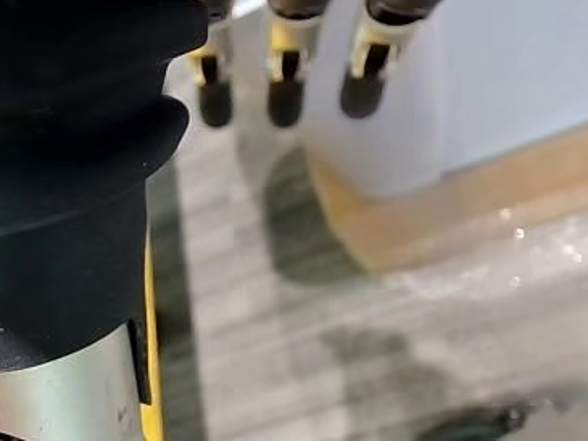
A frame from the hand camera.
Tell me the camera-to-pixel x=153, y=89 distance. 0.061 m
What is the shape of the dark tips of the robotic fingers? Rounded at the ends
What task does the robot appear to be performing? The specific task is unclear, but the robotic hand is held open above the floor near a pale object with a tan edge.
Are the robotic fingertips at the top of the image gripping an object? No, the fingertips are not gripping anything.
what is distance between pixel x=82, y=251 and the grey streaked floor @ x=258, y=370 0.598 m
